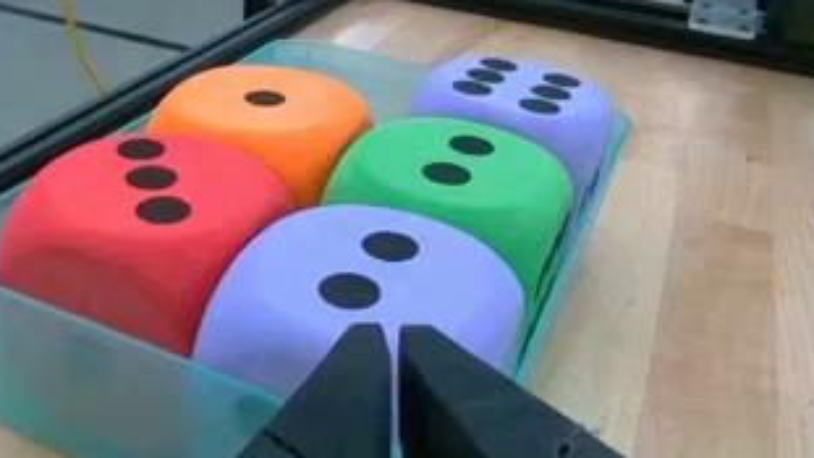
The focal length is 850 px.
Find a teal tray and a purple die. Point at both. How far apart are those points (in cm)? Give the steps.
Teal tray: pixel (106, 396), depth ≈ 25.6 cm
Purple die: pixel (524, 95), depth ≈ 36.0 cm
Difference in the image plane ≈ 18.5 cm
Depth difference = 36.0 - 25.6 = 10.4 cm
Straight-line distance = √(difference in the image plane² + depth difference²) = √(18.5² + 10.4²) = 21.2 cm
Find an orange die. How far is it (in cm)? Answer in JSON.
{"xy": [281, 113], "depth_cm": 33.5}
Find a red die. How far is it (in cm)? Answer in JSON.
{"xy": [134, 218], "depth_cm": 26.5}
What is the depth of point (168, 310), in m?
0.256
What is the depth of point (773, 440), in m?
0.308
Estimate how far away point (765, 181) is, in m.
0.493
